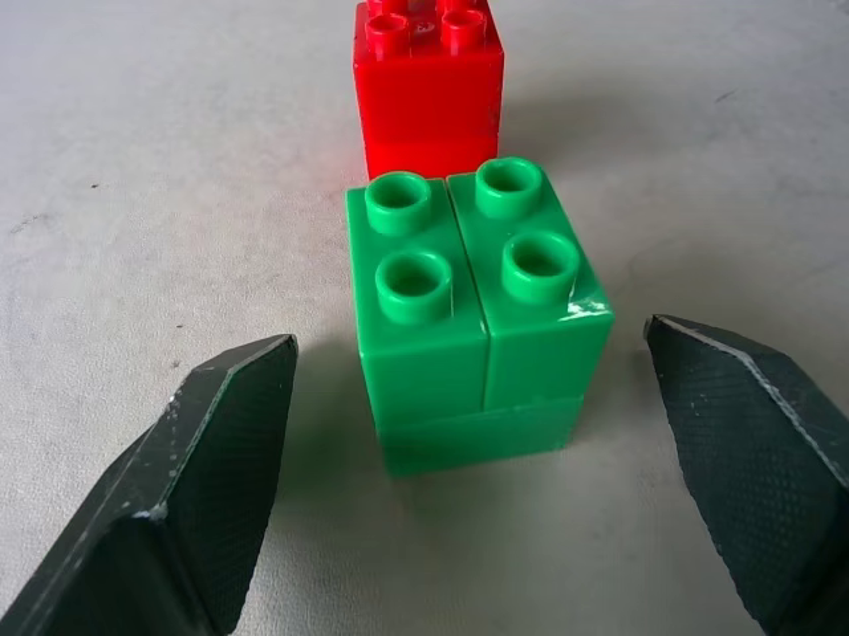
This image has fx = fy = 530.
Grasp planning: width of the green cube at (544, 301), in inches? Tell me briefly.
Maybe 0.6 inches.
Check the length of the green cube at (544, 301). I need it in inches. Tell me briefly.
Around 1.5 inches, longest side.
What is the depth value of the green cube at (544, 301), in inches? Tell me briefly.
2.7 inches, roughly.
